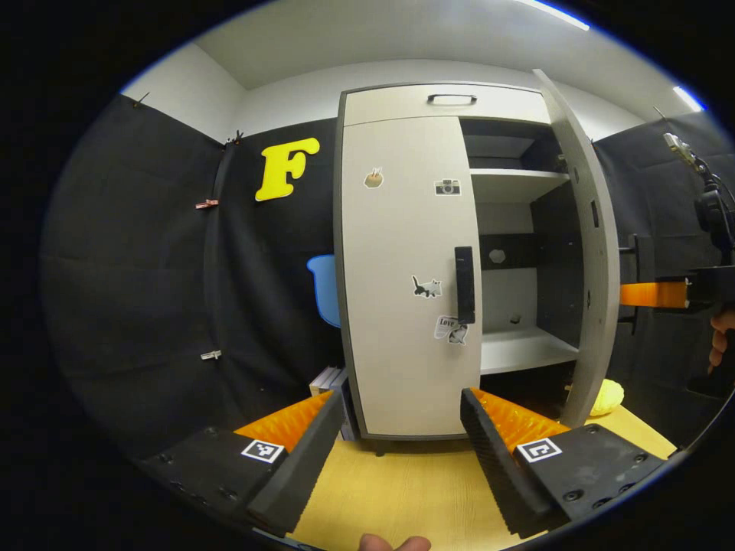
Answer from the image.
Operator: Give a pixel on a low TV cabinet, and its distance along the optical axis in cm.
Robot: low TV cabinet not found
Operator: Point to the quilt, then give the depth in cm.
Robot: not visible
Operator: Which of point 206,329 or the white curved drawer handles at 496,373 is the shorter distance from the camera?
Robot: no white curved drawer handles in this image
Operator: How far from the camera would you say point 403,233 is? Answer in cm. Digits only.
Robot: 44
Operator: Locate a cabinet and estimate the distance from the camera (cm).
Robot: 441,103, 40 cm
